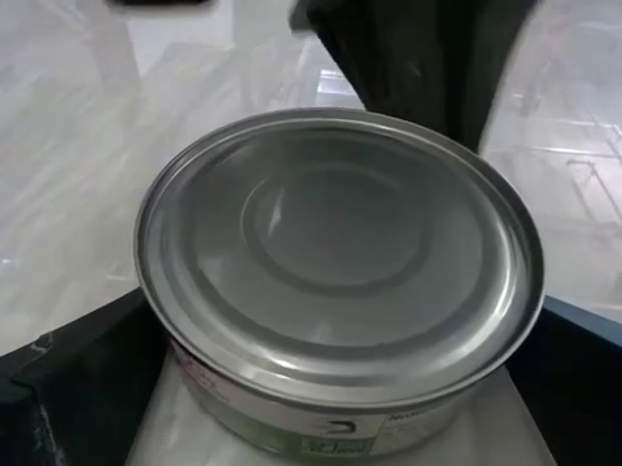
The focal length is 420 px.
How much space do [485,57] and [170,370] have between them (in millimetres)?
113

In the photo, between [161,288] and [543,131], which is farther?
[543,131]

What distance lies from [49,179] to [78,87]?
0.074 meters

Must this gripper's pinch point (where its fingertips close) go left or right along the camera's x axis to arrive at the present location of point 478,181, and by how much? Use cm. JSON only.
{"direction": "right", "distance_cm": 3.0}

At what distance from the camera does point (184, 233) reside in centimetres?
8.8

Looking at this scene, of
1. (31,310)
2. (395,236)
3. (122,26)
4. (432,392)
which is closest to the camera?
(432,392)

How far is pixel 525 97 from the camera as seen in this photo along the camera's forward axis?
0.220 meters

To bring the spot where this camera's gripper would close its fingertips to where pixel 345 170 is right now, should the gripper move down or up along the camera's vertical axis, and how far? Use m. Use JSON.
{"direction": "up", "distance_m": 0.034}

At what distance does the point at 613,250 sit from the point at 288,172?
11.7cm

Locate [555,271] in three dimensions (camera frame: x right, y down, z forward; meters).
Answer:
(0.077, 0.012, 0.135)

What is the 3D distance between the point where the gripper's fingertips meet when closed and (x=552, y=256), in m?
0.077

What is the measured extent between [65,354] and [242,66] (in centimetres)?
19.6

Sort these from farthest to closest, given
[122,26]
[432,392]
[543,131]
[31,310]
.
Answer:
1. [122,26]
2. [543,131]
3. [31,310]
4. [432,392]

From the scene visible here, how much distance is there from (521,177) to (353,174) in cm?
9.9

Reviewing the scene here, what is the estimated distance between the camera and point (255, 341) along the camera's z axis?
0.075 metres

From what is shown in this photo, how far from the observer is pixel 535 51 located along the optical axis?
26.7 cm

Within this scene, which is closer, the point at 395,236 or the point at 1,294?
the point at 395,236

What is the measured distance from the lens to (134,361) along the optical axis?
84 mm

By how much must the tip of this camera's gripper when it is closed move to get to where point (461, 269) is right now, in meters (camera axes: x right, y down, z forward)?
(0.022, -0.011, -0.024)

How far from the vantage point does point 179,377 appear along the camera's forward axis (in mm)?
102

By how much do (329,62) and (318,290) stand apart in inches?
7.34

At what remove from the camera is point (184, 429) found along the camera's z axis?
9.4 cm

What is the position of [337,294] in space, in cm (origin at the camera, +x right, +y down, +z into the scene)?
(0.5, 1.2, 8.3)

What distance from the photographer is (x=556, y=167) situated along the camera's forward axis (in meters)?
0.175

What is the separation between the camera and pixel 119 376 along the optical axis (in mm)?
79

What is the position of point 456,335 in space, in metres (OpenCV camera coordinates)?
(0.026, 0.019, 0.077)

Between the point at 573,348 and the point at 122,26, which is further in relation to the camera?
the point at 122,26
